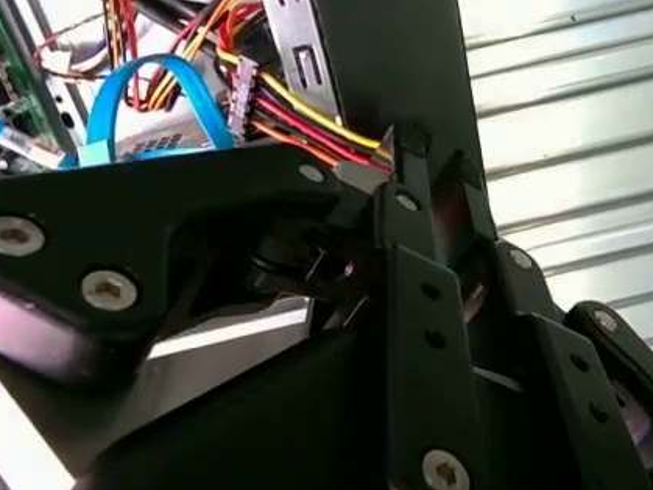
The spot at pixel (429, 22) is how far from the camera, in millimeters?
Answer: The depth is 156 mm.
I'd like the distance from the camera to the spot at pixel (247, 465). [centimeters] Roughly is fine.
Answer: Approximately 7 cm.
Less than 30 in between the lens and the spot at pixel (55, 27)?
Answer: yes
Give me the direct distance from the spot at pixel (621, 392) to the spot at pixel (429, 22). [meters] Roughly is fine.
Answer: Straight line: 0.10 m.
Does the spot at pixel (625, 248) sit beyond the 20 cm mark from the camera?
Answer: yes
